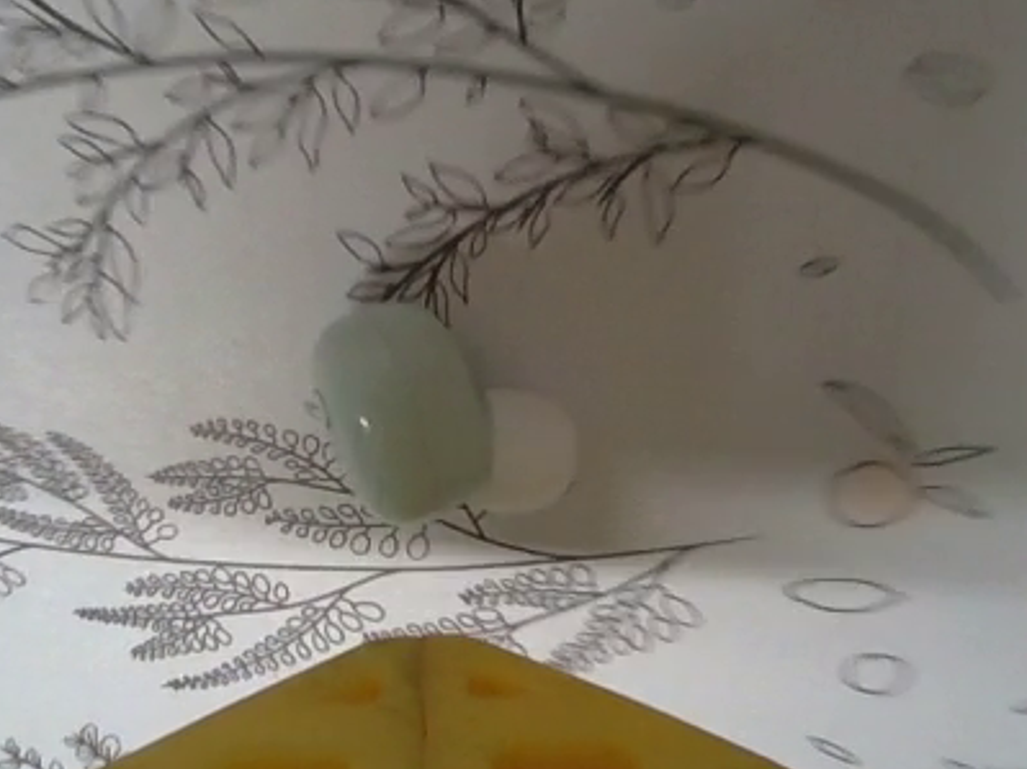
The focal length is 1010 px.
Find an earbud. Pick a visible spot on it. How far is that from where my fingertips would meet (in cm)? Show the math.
Where the fingertips would meet: at (421, 685), depth ≈ 9.3 cm
Earbud: at (433, 443), depth ≈ 9.3 cm
Ahead = object depth − fingertip depth = 9.3 − 9.3 = 0.0 cm
Right of the fingertips ≈ 0.1 cm
Down from the fingertips ≈ -2.3 cm
Distance = √(ahead² + right² + down²) = √(0.0² + 0.1² + (-2.3)²) = 2.3 cm
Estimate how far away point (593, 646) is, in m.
0.112
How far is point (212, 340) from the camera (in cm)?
10.4
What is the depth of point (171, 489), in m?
0.110
